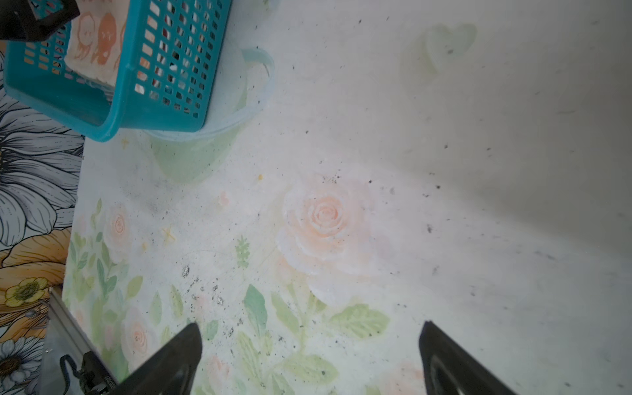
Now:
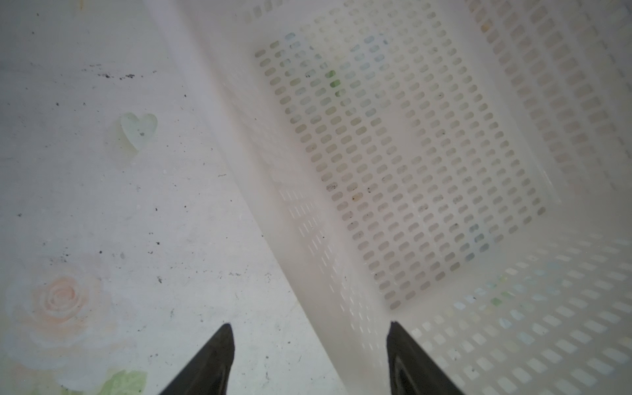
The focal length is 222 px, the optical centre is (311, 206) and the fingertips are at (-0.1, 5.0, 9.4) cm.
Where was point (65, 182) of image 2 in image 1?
[351, 104]
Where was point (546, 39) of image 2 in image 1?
out of view
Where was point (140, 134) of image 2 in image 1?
[448, 52]
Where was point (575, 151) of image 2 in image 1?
out of view
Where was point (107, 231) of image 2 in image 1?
[382, 161]
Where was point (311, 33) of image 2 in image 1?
out of view
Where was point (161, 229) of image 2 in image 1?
[446, 171]
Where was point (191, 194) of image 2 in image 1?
[502, 134]
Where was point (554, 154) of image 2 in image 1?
out of view
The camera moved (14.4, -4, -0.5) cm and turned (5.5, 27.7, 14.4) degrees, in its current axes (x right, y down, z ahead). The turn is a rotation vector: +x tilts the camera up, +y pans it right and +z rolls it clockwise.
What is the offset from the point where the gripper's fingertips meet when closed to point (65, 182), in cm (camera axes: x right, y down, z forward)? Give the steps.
Match in image 1: (351, 104)
Lens distortion: small
Without the rotation = (351, 104) rotated by (-5.5, -27.7, -14.4) degrees = (217, 131)
Parallax in x = 217 - 65 = 152 px
Pixels from centre = 217 - 311 = -94 px
Depth = (focal length * move right - pixels from centre * move ahead) / parallax = (222 * 14.4 - (-94) * (-0.5)) / 152 = (3196.8 - 47) / 152 = 3149.8 / 152 = 20.7 cm
Right of the camera = (x - centre x) * depth / focal length = (65 - 311) * 20.7 / 222 = -22.9 cm
Down from the camera = (y - centre y) * depth / focal length = (182 - 206) * 20.7 / 222 = -2.2 cm
From the fingertips = (right, down, depth) - fingertips = (-22.9, -2.2, 20.7) - (-0.1, 5.0, 9.4) = (-22.8, -7.2, 11.3) cm
Between the fingers? no
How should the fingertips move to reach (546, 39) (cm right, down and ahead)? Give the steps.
Match in image 1: out of view, so can't triangulate
Estimated depth ~ 17.1 cm
Right of the camera ~ 18.1 cm
Down from the camera ~ -12.1 cm
From the fingertips = (right, down, depth) - fingertips = (18.1, -12.1, 17.1) - (-0.1, 5.0, 9.4) = (18.2, -17.1, 7.7) cm
Between the fingers? no
